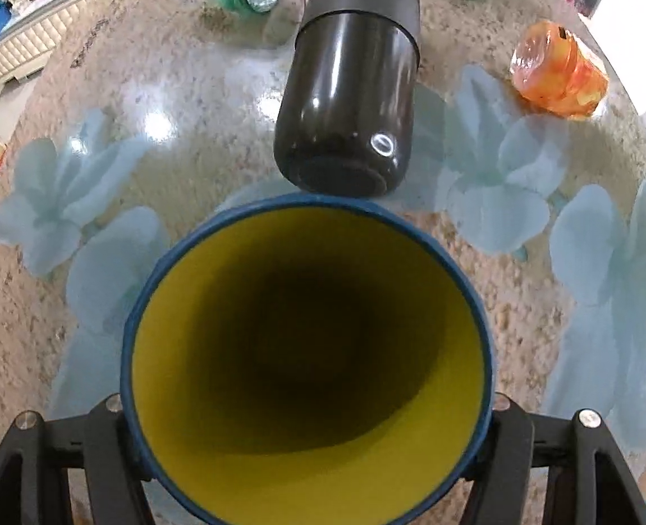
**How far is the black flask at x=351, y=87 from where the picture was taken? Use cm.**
14.2 cm

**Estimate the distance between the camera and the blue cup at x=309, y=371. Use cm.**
15.8 cm

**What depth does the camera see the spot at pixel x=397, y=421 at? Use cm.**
9.3 cm

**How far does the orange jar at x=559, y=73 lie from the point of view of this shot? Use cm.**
15.8 cm

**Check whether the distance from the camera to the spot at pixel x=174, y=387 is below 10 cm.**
Yes

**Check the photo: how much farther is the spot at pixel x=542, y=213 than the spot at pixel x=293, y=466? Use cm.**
10.1 cm

